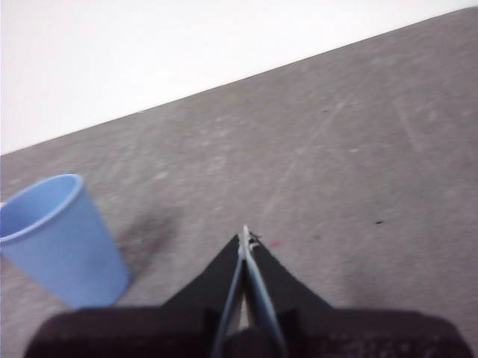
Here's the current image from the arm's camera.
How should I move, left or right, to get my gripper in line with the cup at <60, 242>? Left
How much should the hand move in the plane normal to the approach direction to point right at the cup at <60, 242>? Left by 0.137 meters / down by 0.063 meters
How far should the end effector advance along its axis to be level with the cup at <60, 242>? 0.102 meters
